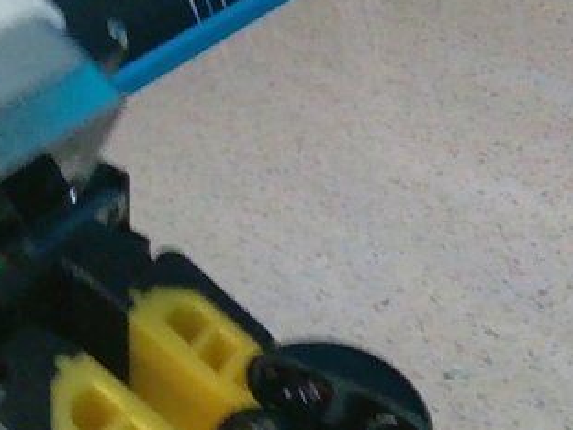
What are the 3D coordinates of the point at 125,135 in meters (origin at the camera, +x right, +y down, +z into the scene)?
(-0.141, -0.069, 0.648)

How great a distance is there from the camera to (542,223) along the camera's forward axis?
42.1 centimetres

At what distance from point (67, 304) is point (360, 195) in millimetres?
324

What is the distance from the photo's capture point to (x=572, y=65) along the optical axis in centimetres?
54.4

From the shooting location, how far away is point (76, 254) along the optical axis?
18.1 centimetres

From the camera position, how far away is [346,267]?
0.437 metres

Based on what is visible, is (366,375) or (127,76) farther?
(127,76)

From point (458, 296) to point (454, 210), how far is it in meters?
0.075

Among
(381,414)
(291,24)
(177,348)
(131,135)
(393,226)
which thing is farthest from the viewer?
(291,24)

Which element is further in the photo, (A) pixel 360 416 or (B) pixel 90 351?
(B) pixel 90 351

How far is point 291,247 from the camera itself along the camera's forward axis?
0.466 metres

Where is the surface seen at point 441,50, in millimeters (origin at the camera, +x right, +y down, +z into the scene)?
(130, -136, 612)

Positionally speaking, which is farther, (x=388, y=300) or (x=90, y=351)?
(x=388, y=300)

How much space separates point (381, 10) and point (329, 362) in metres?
0.597

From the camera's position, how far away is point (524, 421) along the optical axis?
322mm

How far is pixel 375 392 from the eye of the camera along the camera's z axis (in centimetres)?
15.3

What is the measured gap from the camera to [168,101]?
2.210 feet

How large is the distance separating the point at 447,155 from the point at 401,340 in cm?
16.7

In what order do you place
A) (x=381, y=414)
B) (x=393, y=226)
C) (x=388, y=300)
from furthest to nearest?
(x=393, y=226) → (x=388, y=300) → (x=381, y=414)

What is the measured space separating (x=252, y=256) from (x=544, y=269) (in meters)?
0.182

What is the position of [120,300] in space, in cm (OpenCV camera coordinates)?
(-4.0, 2.1, 17.6)

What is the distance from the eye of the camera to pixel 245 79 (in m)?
0.665
